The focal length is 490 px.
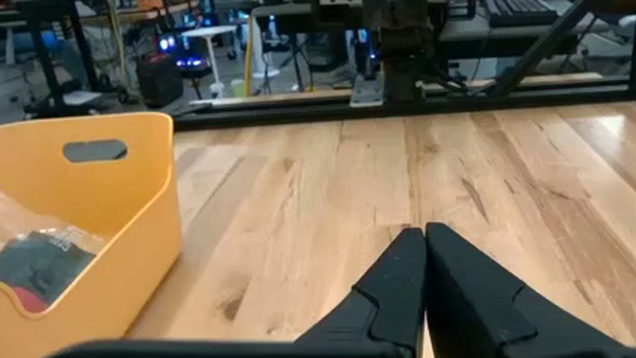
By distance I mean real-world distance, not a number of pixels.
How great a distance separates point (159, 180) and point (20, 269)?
0.442ft

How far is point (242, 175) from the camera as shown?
0.627 m

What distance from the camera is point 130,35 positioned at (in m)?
4.539

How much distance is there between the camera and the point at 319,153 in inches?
25.97

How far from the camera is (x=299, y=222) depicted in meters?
0.501

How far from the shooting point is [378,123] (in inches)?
28.95

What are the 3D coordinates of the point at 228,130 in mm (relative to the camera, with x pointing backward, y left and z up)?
(-799, 138, 77)

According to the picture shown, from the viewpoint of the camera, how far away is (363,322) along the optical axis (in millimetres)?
63

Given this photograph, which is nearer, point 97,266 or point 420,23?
point 97,266

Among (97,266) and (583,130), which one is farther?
(583,130)

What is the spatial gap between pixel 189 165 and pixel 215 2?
13.182 feet

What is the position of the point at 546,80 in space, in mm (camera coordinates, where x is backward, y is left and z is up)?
(-781, -385, 166)

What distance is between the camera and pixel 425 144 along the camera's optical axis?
2.087 feet

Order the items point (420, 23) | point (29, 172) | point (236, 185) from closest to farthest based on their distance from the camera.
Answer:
point (29, 172)
point (420, 23)
point (236, 185)

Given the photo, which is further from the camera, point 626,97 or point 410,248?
point 626,97

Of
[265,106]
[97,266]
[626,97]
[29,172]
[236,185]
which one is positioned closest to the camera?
[97,266]

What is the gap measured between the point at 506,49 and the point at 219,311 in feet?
2.981

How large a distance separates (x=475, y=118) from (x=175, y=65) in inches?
158.31

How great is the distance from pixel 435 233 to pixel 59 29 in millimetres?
4812

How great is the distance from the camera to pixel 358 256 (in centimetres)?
43.2

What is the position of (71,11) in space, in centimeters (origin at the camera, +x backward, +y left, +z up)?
(-407.4, 192.1, 132.5)

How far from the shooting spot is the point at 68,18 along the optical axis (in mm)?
4209

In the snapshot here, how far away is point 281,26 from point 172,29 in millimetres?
3527
